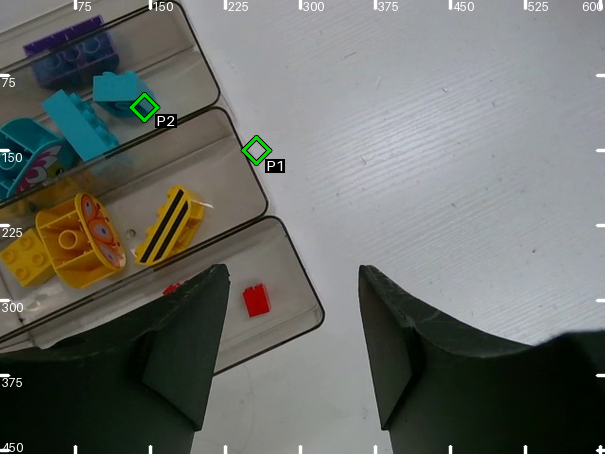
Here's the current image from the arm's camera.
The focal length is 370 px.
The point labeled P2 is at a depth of 27.3 centimeters.
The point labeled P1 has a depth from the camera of 29.3 centimeters.
